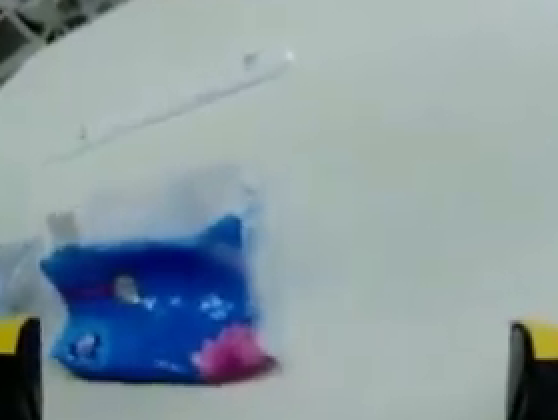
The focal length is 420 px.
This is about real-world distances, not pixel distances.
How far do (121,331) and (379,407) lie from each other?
0.446 feet

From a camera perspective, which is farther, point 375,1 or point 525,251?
point 375,1

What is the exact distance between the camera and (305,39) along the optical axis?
0.36 metres

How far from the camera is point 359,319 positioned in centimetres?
17.9

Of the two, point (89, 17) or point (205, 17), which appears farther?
point (89, 17)

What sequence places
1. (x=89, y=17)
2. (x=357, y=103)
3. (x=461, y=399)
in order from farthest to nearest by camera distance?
(x=89, y=17) > (x=357, y=103) > (x=461, y=399)

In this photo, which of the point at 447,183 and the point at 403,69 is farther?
the point at 403,69

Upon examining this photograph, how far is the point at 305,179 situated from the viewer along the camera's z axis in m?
0.25

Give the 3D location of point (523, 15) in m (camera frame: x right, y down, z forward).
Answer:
(0.190, -0.141, 0.262)

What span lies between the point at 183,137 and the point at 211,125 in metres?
0.03

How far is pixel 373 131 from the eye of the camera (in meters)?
0.25

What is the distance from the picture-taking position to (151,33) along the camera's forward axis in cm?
57.7

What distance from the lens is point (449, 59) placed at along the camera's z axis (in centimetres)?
26.5

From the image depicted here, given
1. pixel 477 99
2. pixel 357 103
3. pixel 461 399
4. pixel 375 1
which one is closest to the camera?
pixel 461 399

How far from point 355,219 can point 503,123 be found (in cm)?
10.1

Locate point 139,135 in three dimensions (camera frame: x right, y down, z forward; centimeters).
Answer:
(-12.8, -6.6, 37.0)

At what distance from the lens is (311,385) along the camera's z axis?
0.550 feet

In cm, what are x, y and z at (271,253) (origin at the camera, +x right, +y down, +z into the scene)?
(-0.4, 2.3, 22.3)

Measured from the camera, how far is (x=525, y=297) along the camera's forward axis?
5.97 inches

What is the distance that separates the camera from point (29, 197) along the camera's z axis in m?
0.38

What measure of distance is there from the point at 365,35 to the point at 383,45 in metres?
0.03

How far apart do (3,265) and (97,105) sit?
0.799 feet

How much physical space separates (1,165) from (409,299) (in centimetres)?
54.0
